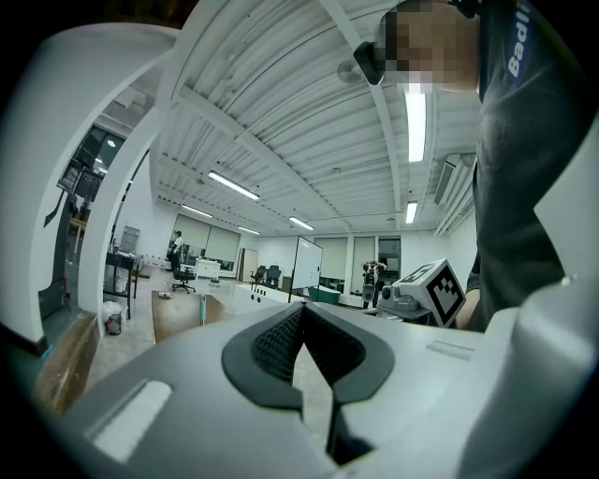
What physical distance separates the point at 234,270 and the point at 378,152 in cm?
596.5

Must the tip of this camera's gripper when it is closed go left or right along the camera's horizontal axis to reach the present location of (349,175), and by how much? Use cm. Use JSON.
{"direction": "right", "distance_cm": 87.9}

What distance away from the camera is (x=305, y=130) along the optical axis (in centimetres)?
166.5

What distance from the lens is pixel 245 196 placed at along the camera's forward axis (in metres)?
3.765

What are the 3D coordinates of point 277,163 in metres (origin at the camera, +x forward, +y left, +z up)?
(2.177, 0.397, 1.182)

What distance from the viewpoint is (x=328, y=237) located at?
5.291 meters

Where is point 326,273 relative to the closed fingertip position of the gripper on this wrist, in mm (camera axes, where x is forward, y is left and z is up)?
(4903, -891, -1375)

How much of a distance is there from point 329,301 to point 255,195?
382.4 cm

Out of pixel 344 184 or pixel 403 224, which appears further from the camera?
pixel 403 224

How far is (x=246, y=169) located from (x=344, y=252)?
4002mm

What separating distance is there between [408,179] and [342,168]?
1274 mm

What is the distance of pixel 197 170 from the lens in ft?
8.694

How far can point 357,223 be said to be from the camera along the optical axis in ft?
14.524

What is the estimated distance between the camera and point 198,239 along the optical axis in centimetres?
477.4

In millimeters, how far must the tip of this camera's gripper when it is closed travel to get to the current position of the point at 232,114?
2297

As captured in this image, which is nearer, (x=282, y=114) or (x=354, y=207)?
(x=282, y=114)

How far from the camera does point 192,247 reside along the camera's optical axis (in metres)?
4.638

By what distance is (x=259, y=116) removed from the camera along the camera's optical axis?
1.475 m

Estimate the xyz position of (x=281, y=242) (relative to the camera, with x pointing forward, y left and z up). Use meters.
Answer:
(5.483, 0.794, -0.319)

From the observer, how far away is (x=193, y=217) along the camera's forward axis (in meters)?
4.553

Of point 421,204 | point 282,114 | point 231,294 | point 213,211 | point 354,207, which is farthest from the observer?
point 213,211

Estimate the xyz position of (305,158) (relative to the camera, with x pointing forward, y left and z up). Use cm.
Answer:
(219.6, -6.7, 127.3)

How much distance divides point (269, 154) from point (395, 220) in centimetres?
377.6

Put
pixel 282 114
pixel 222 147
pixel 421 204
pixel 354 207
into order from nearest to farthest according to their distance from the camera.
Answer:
pixel 282 114 → pixel 222 147 → pixel 421 204 → pixel 354 207

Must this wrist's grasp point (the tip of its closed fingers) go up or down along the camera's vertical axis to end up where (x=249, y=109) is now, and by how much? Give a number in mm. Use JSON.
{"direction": "up", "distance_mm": 1624}

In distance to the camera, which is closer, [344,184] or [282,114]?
[282,114]

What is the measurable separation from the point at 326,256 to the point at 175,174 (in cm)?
536.4
